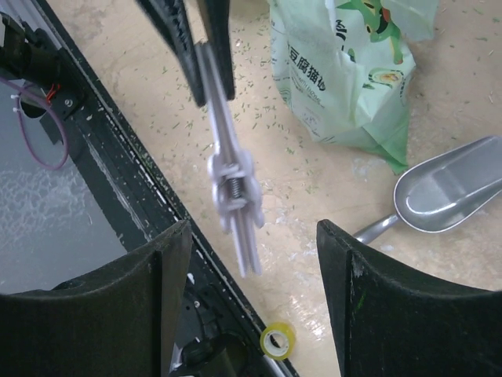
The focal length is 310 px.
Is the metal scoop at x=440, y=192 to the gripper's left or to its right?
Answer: right
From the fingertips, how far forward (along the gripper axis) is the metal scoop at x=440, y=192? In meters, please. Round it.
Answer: 0.16 m
